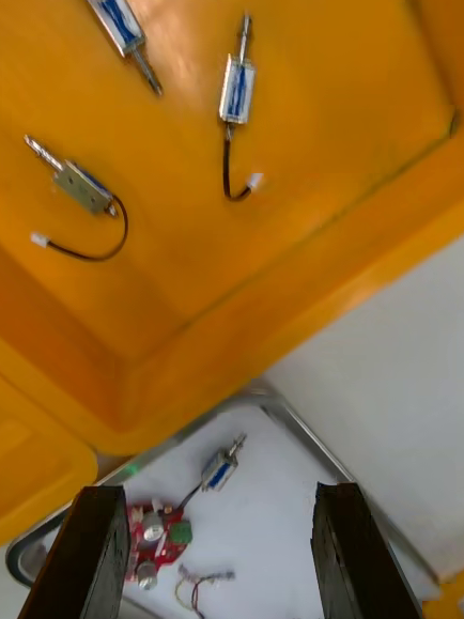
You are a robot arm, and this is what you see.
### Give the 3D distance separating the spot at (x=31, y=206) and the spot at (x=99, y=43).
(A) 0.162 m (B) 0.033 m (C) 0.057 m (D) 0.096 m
(D)

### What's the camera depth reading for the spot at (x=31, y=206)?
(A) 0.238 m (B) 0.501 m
(A)

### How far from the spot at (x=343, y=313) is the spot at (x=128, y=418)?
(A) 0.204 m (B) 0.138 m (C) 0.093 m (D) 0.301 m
(B)

